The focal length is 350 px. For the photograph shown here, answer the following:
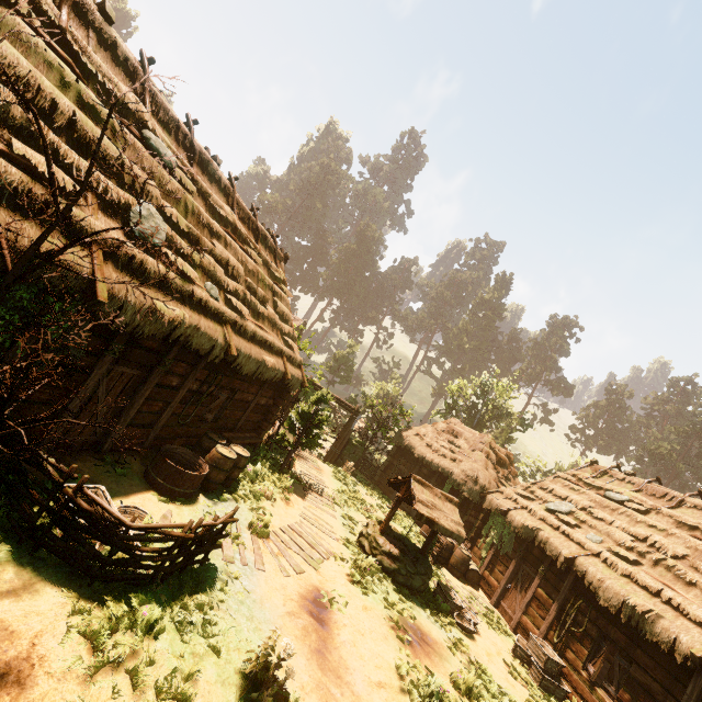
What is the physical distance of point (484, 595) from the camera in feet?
48.7

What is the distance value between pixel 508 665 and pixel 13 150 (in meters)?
15.6

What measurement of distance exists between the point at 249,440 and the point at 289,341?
3975 millimetres

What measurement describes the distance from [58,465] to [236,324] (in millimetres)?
5771

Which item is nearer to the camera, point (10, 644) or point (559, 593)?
point (10, 644)

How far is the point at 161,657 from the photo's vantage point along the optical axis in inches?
171

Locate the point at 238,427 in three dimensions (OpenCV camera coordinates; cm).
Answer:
(-412, 279, 1286)

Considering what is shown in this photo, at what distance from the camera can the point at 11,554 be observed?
15.0 ft

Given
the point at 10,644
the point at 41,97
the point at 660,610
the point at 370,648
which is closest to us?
the point at 10,644

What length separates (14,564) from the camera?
447cm

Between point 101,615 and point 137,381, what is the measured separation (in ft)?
15.3

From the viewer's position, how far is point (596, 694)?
959cm

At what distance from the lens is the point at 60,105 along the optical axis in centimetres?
545

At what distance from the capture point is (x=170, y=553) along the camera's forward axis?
5184 mm

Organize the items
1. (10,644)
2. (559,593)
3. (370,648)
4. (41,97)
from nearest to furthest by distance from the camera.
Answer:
(10,644)
(41,97)
(370,648)
(559,593)

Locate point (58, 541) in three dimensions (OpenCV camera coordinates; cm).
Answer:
(-386, 251, 464)

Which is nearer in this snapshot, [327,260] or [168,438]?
[168,438]

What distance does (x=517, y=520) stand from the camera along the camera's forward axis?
49.6ft

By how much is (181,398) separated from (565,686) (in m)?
13.6

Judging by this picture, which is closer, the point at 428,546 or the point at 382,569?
the point at 382,569

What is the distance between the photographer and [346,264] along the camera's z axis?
6228cm

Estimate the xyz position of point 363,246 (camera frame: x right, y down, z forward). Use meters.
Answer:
(2.25, -18.68, 62.59)

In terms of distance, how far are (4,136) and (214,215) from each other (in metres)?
5.97
